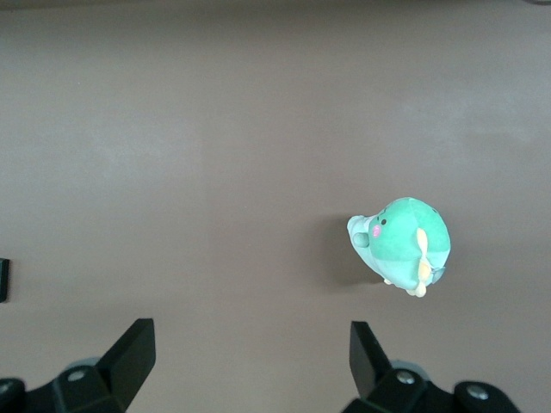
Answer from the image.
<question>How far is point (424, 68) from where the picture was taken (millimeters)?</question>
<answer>About 579 mm.</answer>
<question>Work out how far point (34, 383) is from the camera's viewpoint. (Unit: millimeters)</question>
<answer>About 632 mm.</answer>
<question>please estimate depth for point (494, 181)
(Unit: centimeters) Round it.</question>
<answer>About 59 cm.</answer>
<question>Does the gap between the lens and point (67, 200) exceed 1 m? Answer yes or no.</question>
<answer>No.</answer>
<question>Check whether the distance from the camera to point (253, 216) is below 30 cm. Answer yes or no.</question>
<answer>No.</answer>
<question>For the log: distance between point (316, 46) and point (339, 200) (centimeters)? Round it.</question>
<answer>About 27 cm.</answer>
